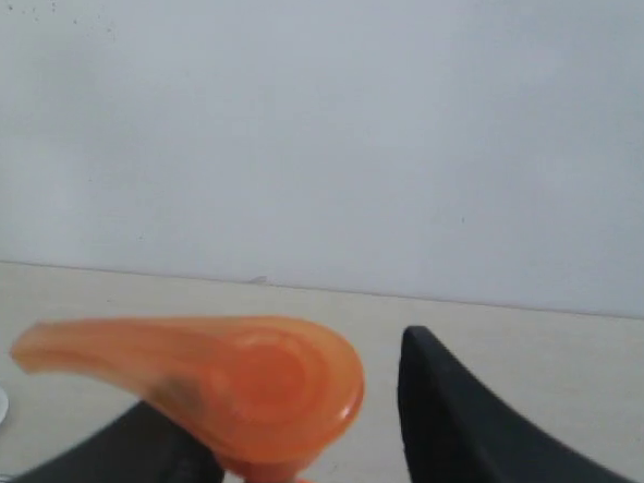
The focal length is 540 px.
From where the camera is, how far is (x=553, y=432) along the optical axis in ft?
1.452

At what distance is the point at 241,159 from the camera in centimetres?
52.0

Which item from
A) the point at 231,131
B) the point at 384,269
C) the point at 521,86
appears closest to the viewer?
the point at 521,86

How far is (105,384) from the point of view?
0.482 meters

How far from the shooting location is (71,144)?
1.755ft

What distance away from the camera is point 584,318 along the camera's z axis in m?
0.573

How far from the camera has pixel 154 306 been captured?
1.897 ft

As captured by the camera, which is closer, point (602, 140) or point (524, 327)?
point (602, 140)

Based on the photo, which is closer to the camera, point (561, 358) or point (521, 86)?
point (521, 86)

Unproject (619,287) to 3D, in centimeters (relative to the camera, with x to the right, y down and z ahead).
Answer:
(30.2, 4.6, 55.0)

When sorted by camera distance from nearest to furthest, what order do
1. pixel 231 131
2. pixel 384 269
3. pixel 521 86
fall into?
pixel 521 86 → pixel 231 131 → pixel 384 269

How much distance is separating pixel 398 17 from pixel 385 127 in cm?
9.4

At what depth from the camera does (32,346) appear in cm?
51.9

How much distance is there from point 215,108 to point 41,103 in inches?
6.67

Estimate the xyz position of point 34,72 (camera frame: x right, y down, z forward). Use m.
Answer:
(-0.266, -0.157, 0.499)

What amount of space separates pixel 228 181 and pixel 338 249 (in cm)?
13.4

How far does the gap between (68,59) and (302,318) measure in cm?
33.2

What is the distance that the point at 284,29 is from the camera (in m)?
0.447

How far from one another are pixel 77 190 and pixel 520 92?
0.443m

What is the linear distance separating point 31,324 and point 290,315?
259 mm

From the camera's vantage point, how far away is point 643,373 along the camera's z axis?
50.3 cm

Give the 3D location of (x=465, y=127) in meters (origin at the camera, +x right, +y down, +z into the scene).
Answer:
(0.128, -0.102, 0.473)
